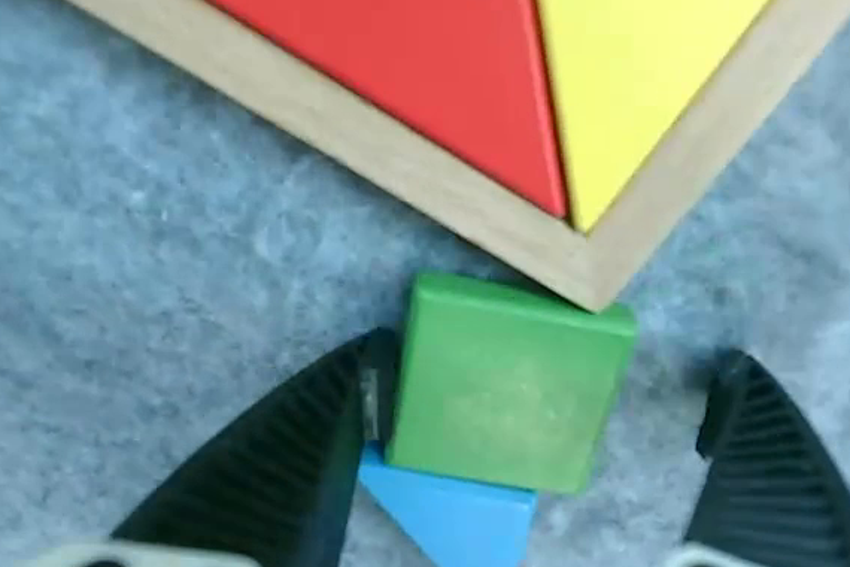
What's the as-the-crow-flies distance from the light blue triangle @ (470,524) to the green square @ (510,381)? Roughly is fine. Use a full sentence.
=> The direct distance between the light blue triangle @ (470,524) and the green square @ (510,381) works out to 3 centimeters.
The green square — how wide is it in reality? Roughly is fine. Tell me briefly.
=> The breadth of the green square is about 3 centimeters.
